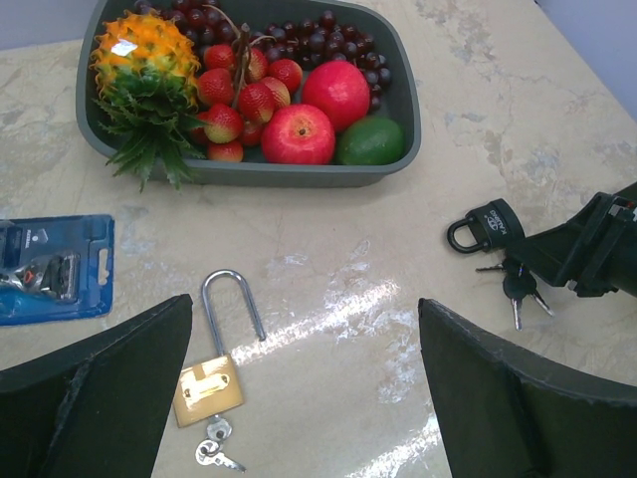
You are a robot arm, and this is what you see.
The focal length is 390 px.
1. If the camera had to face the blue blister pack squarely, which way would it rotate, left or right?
left
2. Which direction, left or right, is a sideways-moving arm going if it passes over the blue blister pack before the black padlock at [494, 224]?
right
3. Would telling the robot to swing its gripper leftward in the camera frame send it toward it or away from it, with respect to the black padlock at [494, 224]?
away from it
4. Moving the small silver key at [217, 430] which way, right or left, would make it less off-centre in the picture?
right
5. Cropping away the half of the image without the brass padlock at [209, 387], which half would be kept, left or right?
left
